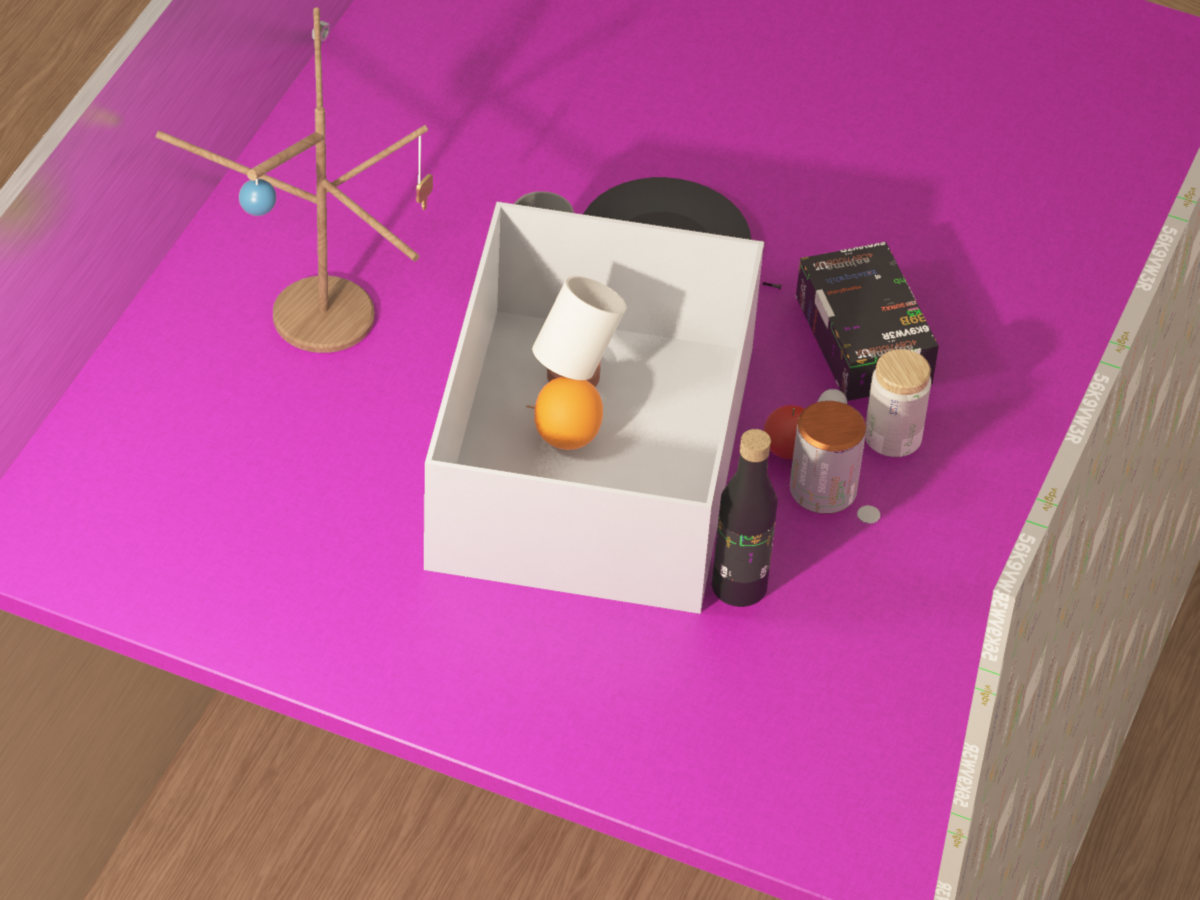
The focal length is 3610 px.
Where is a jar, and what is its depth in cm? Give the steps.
Pixel: (898, 403)
Edge pixels: (890, 455), (906, 350)
Apparent size = sqrt((906 - 890)**2 + (455 - 350)**2) = 106 px
Actual size ~ 12.2 cm
Depth = focal length * actual size / apparent size = 3610 * 12.2 / 106 = 415.5 cm
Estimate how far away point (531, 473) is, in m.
3.96
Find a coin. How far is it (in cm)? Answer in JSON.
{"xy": [868, 514], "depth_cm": 394.8}
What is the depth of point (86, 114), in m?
3.83
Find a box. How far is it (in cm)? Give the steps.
Pixel: (861, 313)
Edge pixels: (818, 344), (914, 298)
Apparent size = sqrt((914 - 818)**2 + (344 - 298)**2) = 106 px
Actual size ~ 12.1 cm
Depth = focal length * actual size / apparent size = 3610 * 12.1 / 106 = 412.1 cm
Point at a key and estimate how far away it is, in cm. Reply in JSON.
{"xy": [424, 190], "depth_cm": 403.1}
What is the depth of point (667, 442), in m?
4.00
